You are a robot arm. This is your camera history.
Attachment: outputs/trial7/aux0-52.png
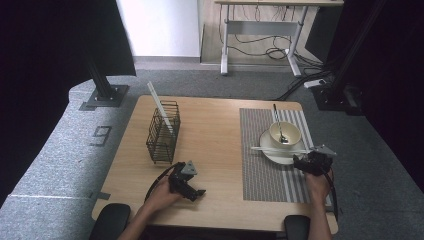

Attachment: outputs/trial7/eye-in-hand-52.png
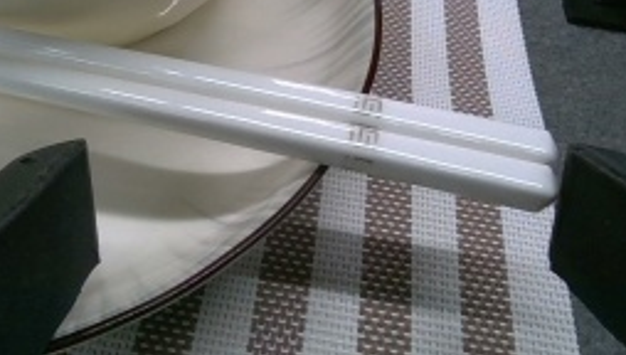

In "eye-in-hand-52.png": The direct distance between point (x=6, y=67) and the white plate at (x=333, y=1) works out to 81 mm.
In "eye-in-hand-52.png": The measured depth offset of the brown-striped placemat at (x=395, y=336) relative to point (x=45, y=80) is 25 mm.
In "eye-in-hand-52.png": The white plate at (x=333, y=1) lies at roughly 139 mm from the camera.
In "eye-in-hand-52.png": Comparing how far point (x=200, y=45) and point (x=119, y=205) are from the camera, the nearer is point (x=119, y=205).
